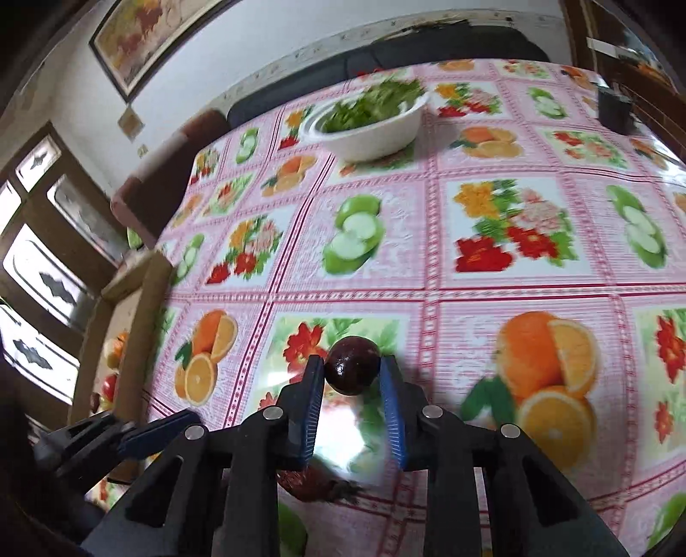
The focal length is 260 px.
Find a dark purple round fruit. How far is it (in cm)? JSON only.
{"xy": [353, 364], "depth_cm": 11.8}
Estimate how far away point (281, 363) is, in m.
0.167
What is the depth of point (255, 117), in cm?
122.0
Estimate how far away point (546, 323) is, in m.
0.115
